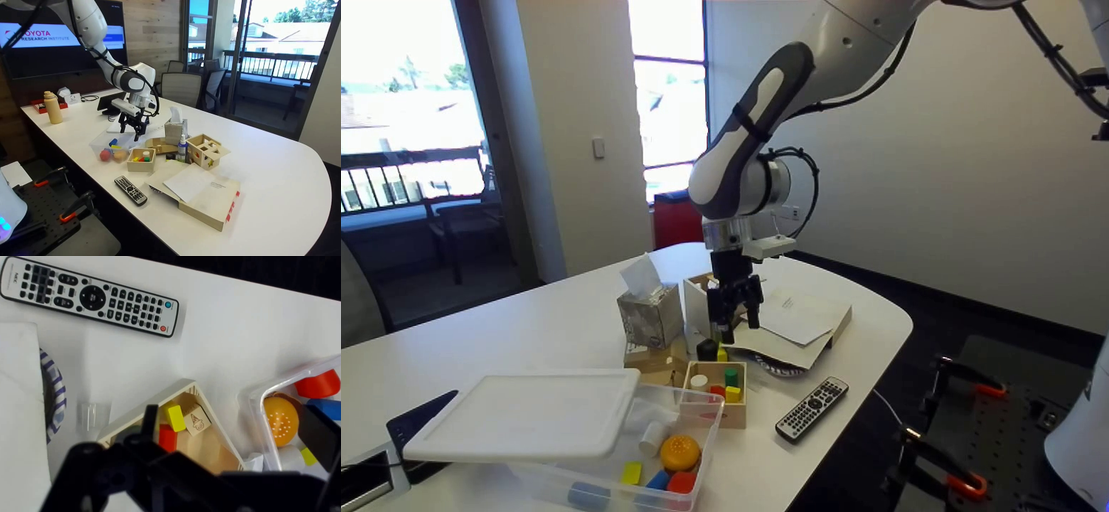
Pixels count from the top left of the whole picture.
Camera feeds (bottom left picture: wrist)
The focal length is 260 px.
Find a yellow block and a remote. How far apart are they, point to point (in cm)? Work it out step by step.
Yellow block: pixel (176, 417), depth ≈ 30.8 cm
Remote: pixel (88, 296), depth ≈ 31.7 cm
Offset in the image plane ≈ 18.1 cm
Depth offset = 31.7 - 30.8 = 0.9 cm
Distance = √(offset in the image plane² + depth offset²) = √(18.1² + 0.9²) = 18.1 cm
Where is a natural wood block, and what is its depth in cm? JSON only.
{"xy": [197, 420], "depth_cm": 34.2}
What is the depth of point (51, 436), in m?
0.302
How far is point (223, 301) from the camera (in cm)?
37.4
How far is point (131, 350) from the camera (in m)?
0.353
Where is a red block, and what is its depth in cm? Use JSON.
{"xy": [167, 437], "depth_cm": 32.9}
